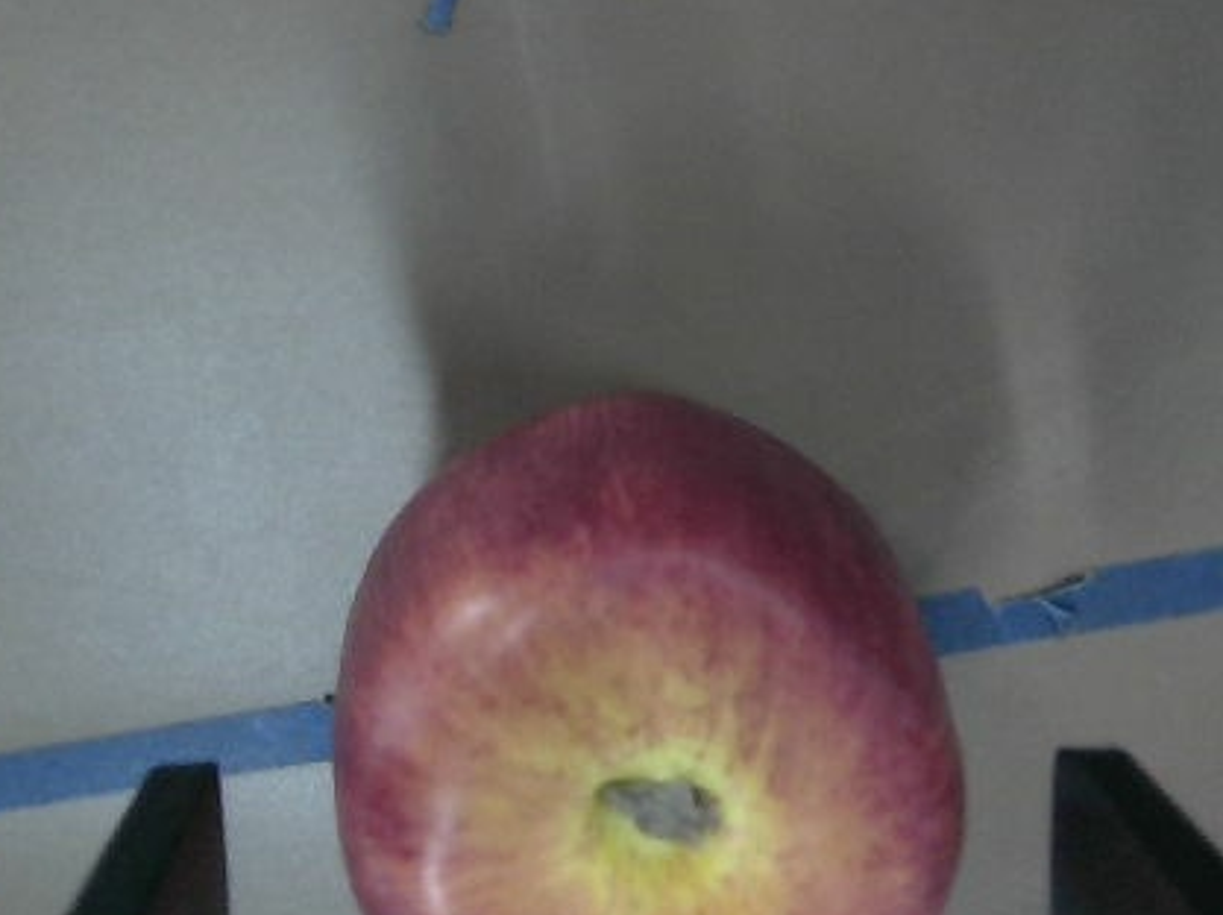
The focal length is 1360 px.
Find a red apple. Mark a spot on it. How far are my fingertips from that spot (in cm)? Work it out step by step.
Where the fingertips would meet: at (628, 787), depth: about 16.0 cm
Red apple: at (649, 749), depth: about 13.9 cm
Ahead = object depth - fingertip depth = 13.9 - 16.0 = -2.1 cm
Right of the fingertips: about 0.1 cm
Down from the fingertips: about -1.1 cm
Total distance = sqrt(ahead^2 + right^2 + down^2) = sqrt((-2.1)^2 + 0.1^2 + (-1.1)^2) = 2.4 cm
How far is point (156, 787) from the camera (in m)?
0.139
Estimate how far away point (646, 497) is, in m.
0.149
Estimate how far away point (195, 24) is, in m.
0.187
